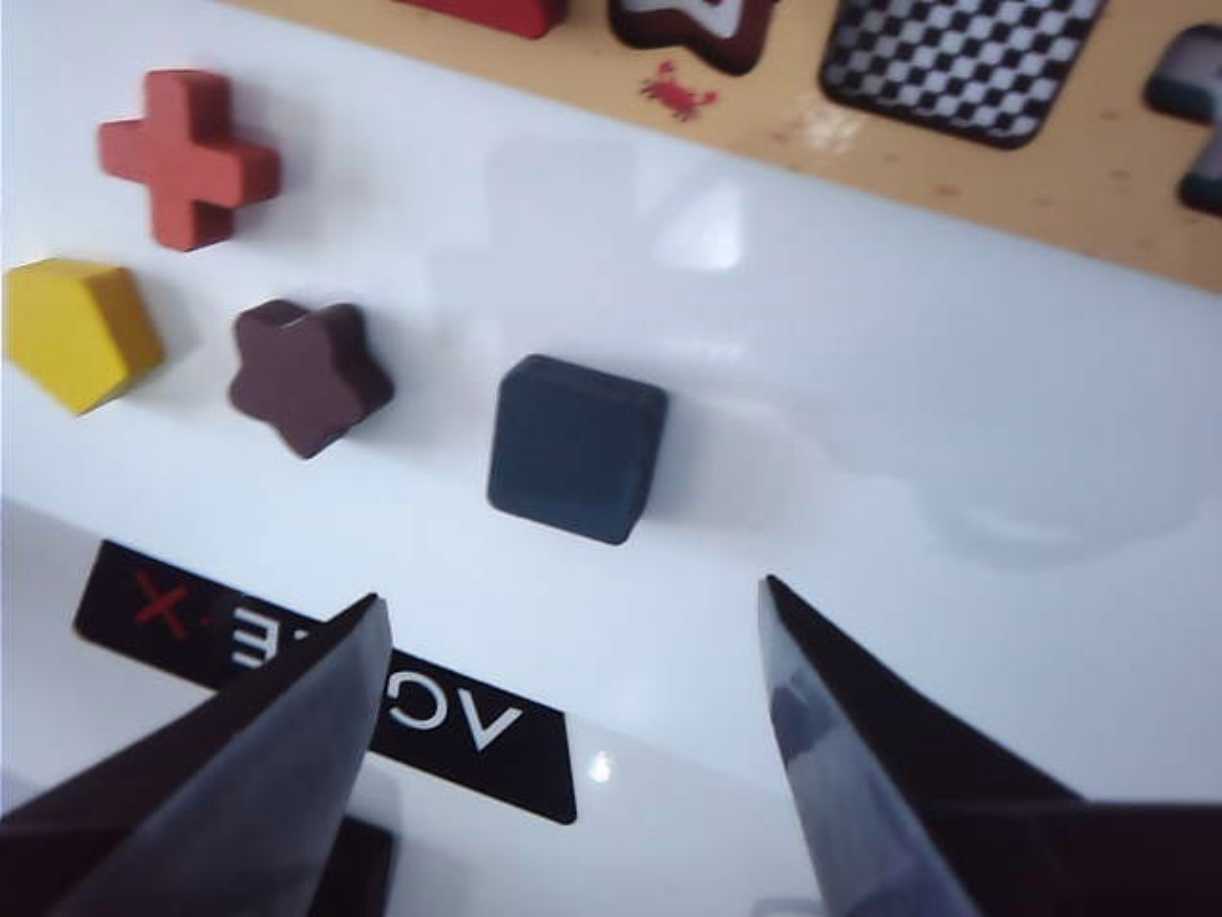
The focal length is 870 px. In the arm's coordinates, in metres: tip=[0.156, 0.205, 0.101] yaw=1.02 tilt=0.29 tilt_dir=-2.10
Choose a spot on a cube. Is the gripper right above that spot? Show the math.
Cube: at (573, 447)
Spot straight below the gripper: (639, 499)
Offset right in the image ≈ -0.014 m
Offset up in the image ≈ 0.008 m
Image right, in the arm's axes = (cos(yaw), sin(yaw)) = (cos(1.02), sin(1.02)) = (0.523, 0.852)
Image up, in the arm's axes = (-sin(yaw), cos(yaw)) = (-0.852, 0.523)
Move = offset right · image right + offset up · image up = -0.014 · (0.523, 0.852) + 0.008 · (-0.852, 0.523) = (-0.014, -0.008) m
New position = tip + move = (0.156, 0.205) + (-0.014, -0.008) = (0.142, 0.197) m
Distance to move = √((-0.014)² + (-0.008)²) = 0.016 m
Lined up (within 0.02 m)? 0.016 < 0.02, so yes
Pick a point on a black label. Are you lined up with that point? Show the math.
Black label: at (497, 757)
Spot straight below the gripper: (639, 499)
Offset right in the image ≈ -0.052 m
Offset up in the image ≈ -0.137 m
Image right, in the arm's axes = (cos(yaw), sin(yaw)) = (cos(1.02), sin(1.02)) = (0.523, 0.852)
Image up, in the arm's axes = (-sin(yaw), cos(yaw)) = (-0.852, 0.523)
Move = offset right · image right + offset up · image up = -0.052 · (0.523, 0.852) + (-0.137) · (-0.852, 0.523) = (0.090, -0.116) m
New position = tip + move = (0.156, 0.205) + (0.090, -0.116) = (0.246, 0.089) m
Distance to move = √(0.090² + (-0.116)²) = 0.147 m
Lined up (within 0.02 m)? 0.147 ≥ 0.02, so no
